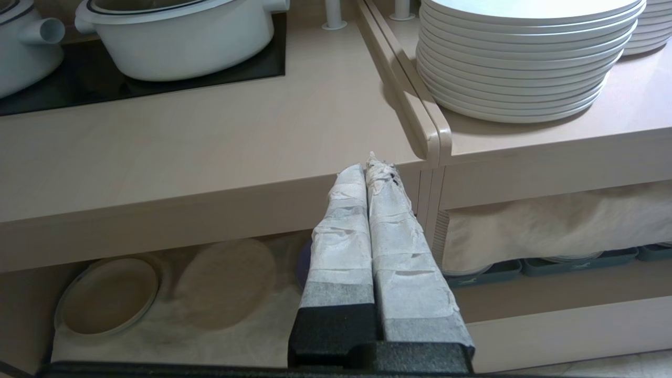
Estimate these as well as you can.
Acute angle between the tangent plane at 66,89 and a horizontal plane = 2 deg
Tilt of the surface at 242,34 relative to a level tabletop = 89 deg
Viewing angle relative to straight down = 45 deg
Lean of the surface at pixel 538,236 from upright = 9 deg
